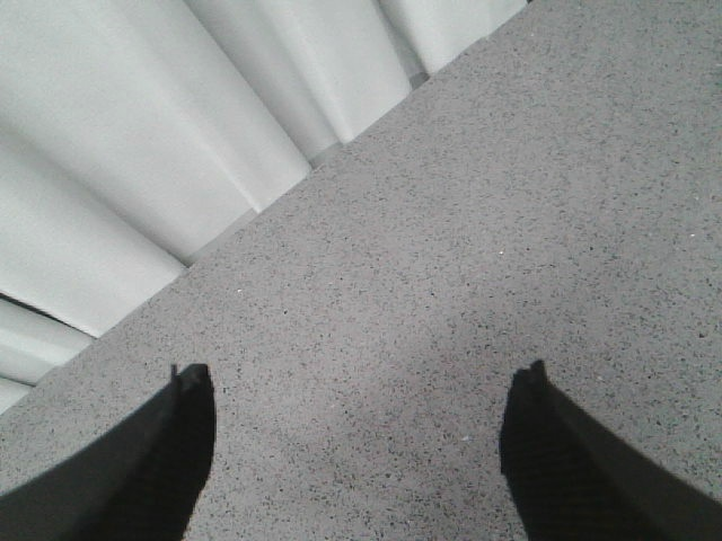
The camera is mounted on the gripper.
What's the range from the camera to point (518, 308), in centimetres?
42.1 cm.
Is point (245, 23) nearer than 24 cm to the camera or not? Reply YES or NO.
NO.
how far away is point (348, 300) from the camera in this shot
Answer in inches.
18.4 in.
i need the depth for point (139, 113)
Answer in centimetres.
41.7 cm.
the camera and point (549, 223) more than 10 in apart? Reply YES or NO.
YES.
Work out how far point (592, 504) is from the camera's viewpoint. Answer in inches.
3.1 in.
